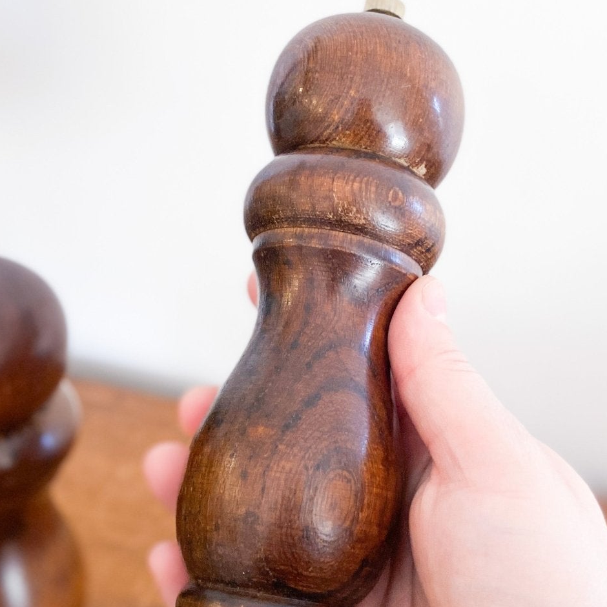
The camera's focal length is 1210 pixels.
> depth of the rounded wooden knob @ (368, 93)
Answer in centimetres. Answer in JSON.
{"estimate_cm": 28.1}
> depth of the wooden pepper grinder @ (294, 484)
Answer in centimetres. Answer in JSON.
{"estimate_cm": 26.2}
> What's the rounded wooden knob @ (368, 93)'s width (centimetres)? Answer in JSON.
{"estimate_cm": 4.6}
